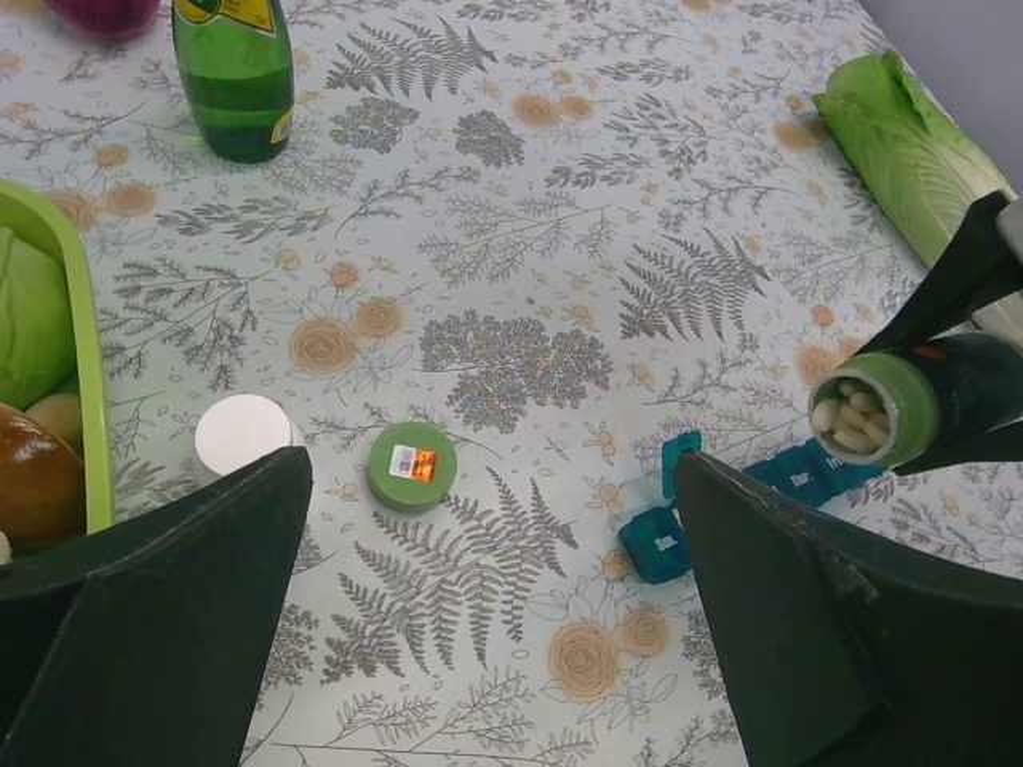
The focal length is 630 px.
Q1. Does the light green bottle cap at column 413, row 459 have a width larger than 110 millimetres?
A1. No

Q2. Between the white cap at column 243, row 427 and the light green bottle cap at column 413, row 459, what's closest to the camera?
A2. white cap

Q3. The light green bottle cap at column 413, row 459 is how far from the white cap at column 243, row 427? (in millimetres) No need to be exact. Digits only.
A3. 106

